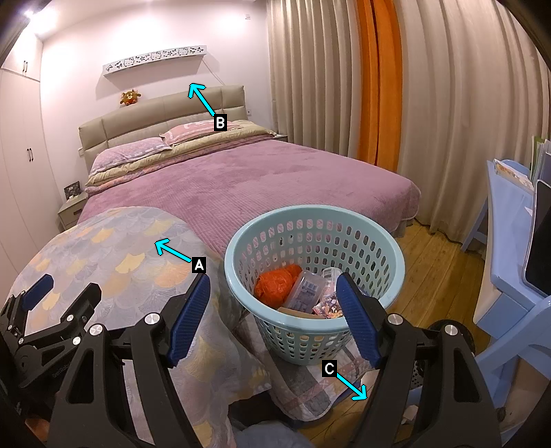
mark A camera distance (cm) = 31
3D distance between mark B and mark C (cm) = 286
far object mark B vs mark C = mark B
